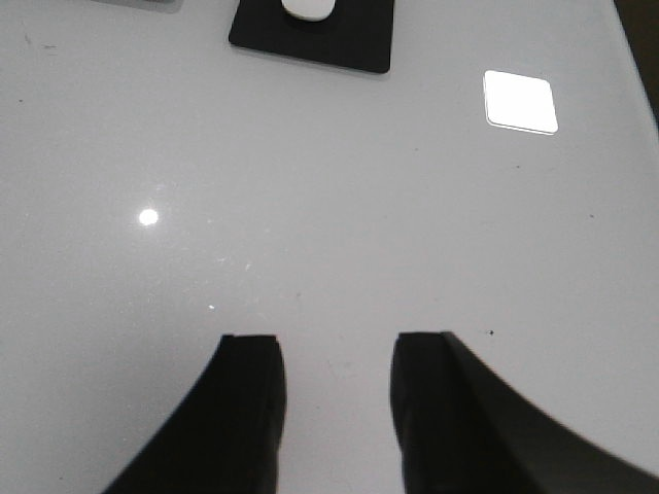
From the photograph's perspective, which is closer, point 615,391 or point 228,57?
point 615,391

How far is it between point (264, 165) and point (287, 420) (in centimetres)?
21.0

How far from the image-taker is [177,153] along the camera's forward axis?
0.428 meters

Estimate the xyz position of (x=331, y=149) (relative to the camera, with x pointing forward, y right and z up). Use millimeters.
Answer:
(454, 4, 77)

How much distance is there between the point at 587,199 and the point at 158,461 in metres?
0.480

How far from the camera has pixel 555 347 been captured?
0.389 m

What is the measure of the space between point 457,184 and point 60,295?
33.0 cm

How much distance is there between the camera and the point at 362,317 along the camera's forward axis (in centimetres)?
37.8

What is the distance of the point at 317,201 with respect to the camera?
16.70 inches

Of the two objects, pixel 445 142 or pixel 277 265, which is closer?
pixel 277 265

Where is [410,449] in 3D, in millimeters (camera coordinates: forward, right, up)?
(91, 15, -38)

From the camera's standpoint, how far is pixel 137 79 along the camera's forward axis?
0.463m

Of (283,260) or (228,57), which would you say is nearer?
(283,260)

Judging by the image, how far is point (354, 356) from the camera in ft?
1.188

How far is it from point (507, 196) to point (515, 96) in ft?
0.430

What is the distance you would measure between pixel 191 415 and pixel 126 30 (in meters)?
0.497

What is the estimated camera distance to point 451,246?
16.57 inches

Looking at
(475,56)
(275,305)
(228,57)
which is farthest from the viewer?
(475,56)

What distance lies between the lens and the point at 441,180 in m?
0.455

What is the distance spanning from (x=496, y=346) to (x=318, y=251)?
152 mm

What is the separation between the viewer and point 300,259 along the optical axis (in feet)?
1.294

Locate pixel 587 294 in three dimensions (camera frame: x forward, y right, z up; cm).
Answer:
(41.6, 21.3, -4.9)

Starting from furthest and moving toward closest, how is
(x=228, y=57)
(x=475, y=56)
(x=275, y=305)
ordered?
(x=475, y=56), (x=228, y=57), (x=275, y=305)
